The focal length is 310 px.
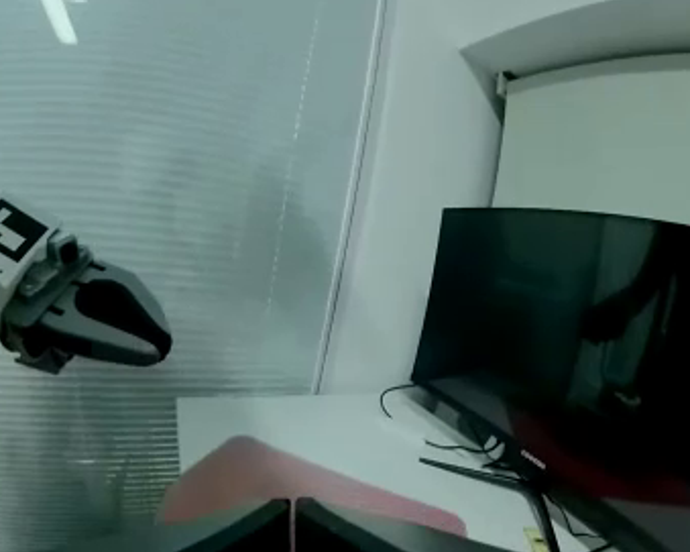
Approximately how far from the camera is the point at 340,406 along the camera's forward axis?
71.0 cm

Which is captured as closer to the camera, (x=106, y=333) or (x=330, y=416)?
(x=106, y=333)

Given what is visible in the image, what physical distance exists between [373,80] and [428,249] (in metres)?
0.460

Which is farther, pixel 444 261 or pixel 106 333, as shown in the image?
pixel 444 261

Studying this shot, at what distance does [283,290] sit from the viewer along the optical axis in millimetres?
682

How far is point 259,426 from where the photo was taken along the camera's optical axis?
538 mm

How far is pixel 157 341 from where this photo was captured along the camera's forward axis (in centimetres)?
22.7

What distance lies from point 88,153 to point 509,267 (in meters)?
0.746

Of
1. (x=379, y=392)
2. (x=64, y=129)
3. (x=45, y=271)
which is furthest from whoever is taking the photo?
(x=379, y=392)

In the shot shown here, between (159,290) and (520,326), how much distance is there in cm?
64.6

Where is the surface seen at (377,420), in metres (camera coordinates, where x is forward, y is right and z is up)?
(0.667, 0.084, -0.332)

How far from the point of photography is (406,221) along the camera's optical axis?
839 mm

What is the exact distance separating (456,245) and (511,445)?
0.372 m

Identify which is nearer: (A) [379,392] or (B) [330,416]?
(B) [330,416]

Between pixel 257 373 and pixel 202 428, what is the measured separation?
20.6cm

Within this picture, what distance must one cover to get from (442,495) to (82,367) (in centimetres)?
73.6

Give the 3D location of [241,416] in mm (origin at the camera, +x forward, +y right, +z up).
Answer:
(563, -213, -286)

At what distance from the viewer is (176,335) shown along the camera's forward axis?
1.851 feet

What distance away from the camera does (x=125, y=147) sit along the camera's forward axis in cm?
47.7

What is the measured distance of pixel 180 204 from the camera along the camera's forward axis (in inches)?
21.45

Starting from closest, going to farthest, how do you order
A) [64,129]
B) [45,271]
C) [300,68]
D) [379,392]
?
[45,271], [64,129], [300,68], [379,392]

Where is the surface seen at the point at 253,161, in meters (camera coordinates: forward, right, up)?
(0.612, -0.178, 0.236)

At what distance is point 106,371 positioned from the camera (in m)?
0.494
